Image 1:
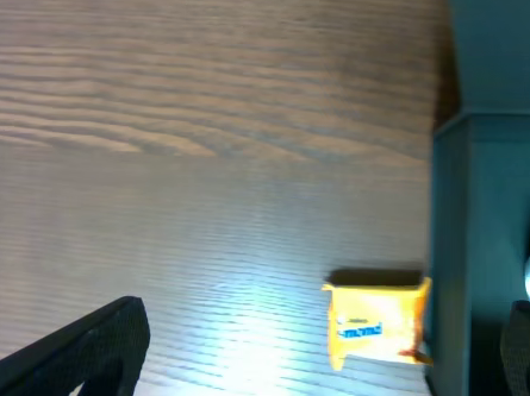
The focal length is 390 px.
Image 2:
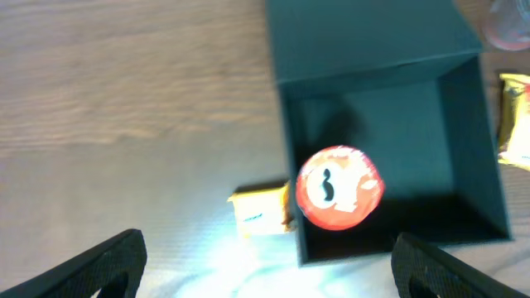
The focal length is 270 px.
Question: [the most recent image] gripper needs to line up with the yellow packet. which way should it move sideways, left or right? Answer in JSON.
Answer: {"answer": "right"}

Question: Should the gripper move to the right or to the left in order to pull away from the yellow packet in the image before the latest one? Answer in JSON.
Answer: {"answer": "left"}

